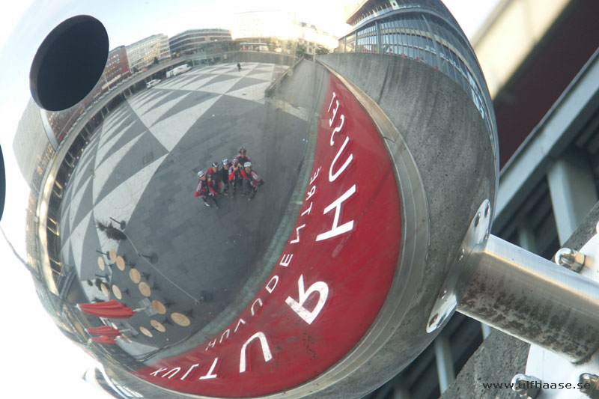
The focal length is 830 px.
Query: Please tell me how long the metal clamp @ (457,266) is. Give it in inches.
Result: 7.5 in
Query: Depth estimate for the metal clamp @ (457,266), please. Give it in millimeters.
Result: 1088 mm
